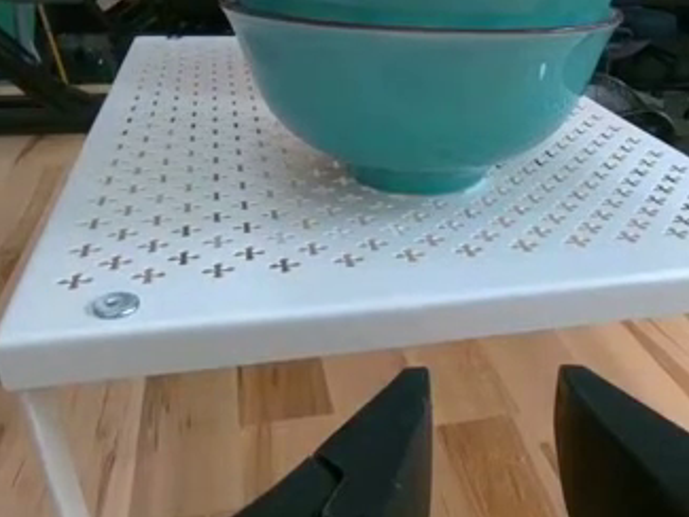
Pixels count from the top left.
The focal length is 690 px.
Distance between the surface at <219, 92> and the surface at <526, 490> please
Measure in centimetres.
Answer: 22.7 cm
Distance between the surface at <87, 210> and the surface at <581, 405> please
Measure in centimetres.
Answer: 16.2 cm
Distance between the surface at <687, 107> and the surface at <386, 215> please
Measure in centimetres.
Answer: 368.5 cm
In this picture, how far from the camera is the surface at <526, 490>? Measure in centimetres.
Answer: 28.2 cm
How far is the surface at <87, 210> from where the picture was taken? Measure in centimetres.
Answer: 20.5 cm
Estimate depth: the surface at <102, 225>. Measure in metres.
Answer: 0.196 m
